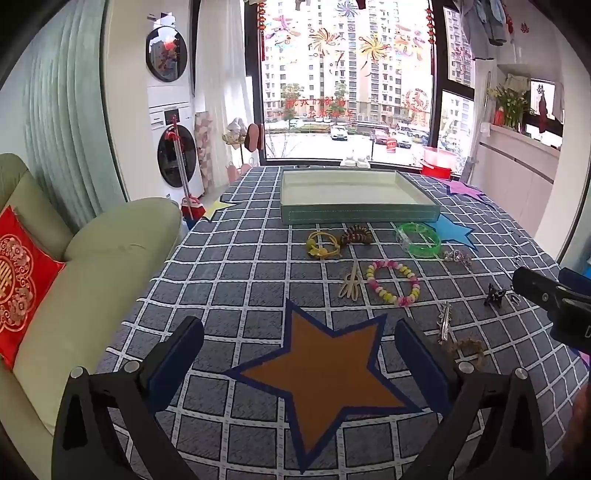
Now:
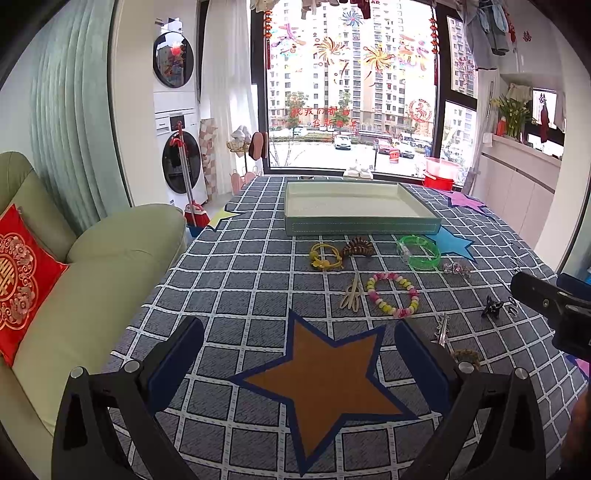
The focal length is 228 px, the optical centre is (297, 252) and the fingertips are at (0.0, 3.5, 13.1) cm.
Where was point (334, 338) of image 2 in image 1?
[334, 328]
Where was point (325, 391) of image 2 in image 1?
[325, 384]
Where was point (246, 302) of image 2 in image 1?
[242, 293]
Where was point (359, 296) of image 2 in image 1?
[358, 285]
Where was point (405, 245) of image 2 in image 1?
[404, 232]
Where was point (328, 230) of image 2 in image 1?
[326, 218]
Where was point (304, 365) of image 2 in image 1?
[303, 357]
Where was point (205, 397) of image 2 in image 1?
[201, 393]
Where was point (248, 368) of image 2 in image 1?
[245, 361]
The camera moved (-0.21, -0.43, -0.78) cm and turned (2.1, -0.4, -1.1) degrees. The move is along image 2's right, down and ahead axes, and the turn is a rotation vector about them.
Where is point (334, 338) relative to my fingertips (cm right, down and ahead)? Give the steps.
Match in image 1: (334, 328)
Lens distortion: small
Without the rotation = (334, 328) rotated by (-2.1, 0.4, 1.1) degrees = (335, 338)
Shift in x = 335 - 334 = 1 px, too small to triangulate
Depth ≈ 21.0 cm
Right of the camera ≈ 3.6 cm
Down from the camera ≈ 8.4 cm
Offset = (right, down, depth) - fingertips = (3.6, 8.4, 21.0) - (0.0, 3.5, 13.1) = (3.6, 4.9, 7.9) cm
Is that point where the fingertips would close? no
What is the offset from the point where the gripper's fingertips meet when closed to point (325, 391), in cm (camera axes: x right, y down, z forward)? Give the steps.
Match in image 1: (325, 384)
Lens distortion: too large to triangulate
Depth ≈ 16.4 cm
Right of the camera ≈ 2.4 cm
Down from the camera ≈ 11.6 cm
Offset = (right, down, depth) - fingertips = (2.4, 11.6, 16.4) - (0.0, 3.5, 13.1) = (2.4, 8.1, 3.3) cm
Is that point where the fingertips would close? no
